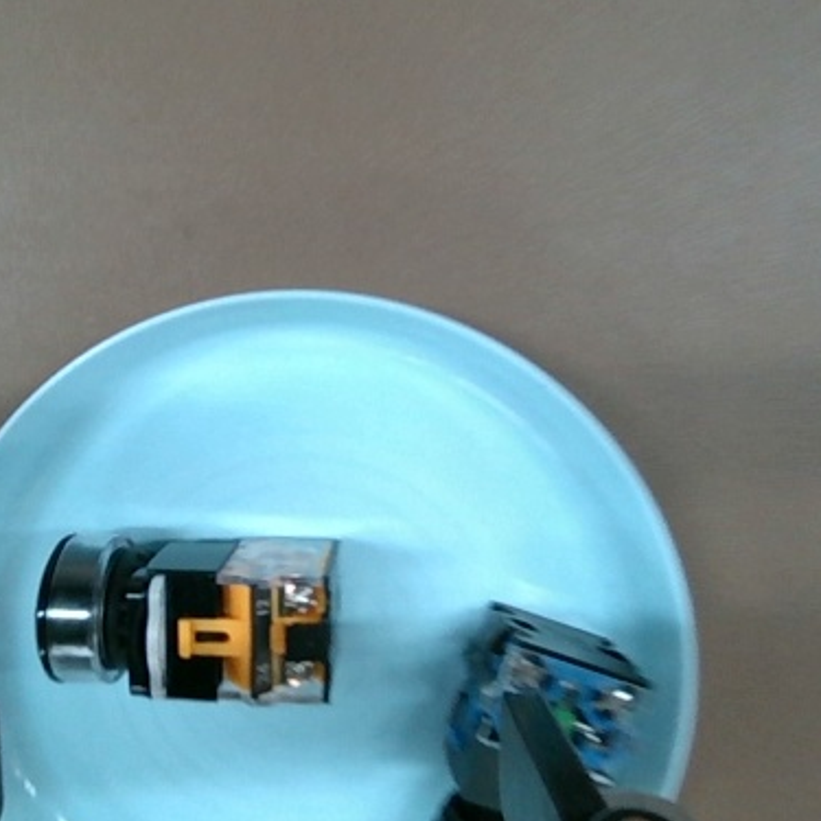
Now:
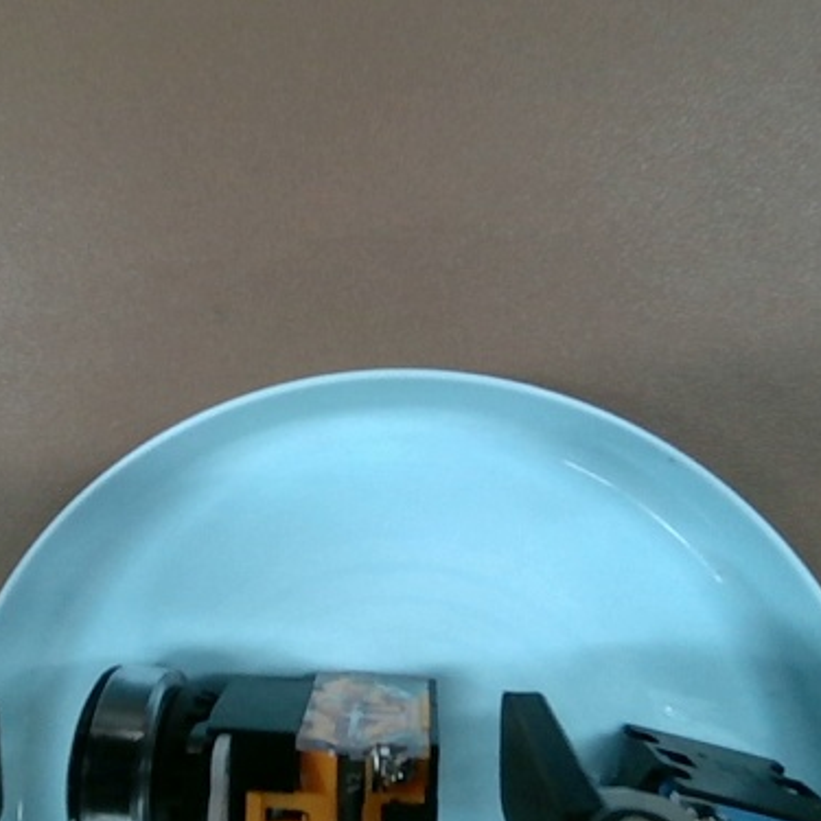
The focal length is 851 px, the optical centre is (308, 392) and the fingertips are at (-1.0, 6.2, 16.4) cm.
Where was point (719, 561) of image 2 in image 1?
[576, 473]
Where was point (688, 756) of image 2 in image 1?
[534, 625]
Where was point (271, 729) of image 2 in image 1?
[197, 570]
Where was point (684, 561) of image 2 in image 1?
[550, 472]
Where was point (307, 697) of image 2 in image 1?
[231, 551]
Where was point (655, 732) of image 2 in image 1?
[513, 607]
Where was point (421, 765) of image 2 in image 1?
[318, 594]
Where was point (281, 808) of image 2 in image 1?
[207, 631]
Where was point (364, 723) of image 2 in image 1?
[276, 567]
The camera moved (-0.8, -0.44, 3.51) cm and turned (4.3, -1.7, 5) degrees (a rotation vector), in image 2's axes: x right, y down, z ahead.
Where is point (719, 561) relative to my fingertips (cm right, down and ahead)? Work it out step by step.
Same point in image 1: (576, 473)
Lens distortion: small
Without the rotation = (576, 473) rotated by (-4.3, 1.7, -5) degrees = (616, 514)
Shift in x = 616 − 719 = -103 px
Pixels from centre = 616 − 308 = 308 px
Depth = (focal length × move right − pixels from centre × move ahead) ÷ shift = (851 × (-0.8) − 308 × 3.51) ÷ (-103) = (-680.8 − 1081.08) ÷ (-103) = -1761.88 ÷ (-103) = 17.1 cm
Right of the camera = (x − centre x) × depth ÷ focal length = (719 − 308) × 17.1 ÷ 851 = 8.3 cm
Down from the camera = (y − centre y) × depth ÷ focal length = (561 − 392) × 17.1 ÷ 851 = 3.4 cm
Offset = (right, down, depth) − fingertips = (8.3, 3.4, 17.1) − (-1.0, 6.2, 16.4) = (9.3, -2.8, 0.7) cm
Is that point where the fingertips would close? no
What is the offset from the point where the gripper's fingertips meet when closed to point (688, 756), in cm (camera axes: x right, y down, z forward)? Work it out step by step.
Same point in image 1: (534, 625)
Lens distortion: small
Without the rotation = (534, 625) rotated by (-4.3, 1.7, -5) degrees = (590, 675)
Shift in x = 590 − 688 = -98 px
Pixels from centre = 590 − 308 = 282 px
Depth = (focal length × move right − pixels from centre × move ahead) ÷ shift = (851 × (-0.8) − 282 × 3.51) ÷ (-98) = (-680.8 − 989.82) ÷ (-98) = -1670.62 ÷ (-98) = 17.0 cm
Right of the camera = (x − centre x) × depth ÷ focal length = (688 − 308) × 17.0 ÷ 851 = 7.6 cm
Down from the camera = (y − centre y) × depth ÷ focal length = (756 − 392) × 17.0 ÷ 851 = 7.3 cm
Offset = (right, down, depth) − fingertips = (7.6, 7.3, 17.0) − (-1.0, 6.2, 16.4) = (8.6, 1.1, 0.6) cm
Is that point where the fingertips would close? no
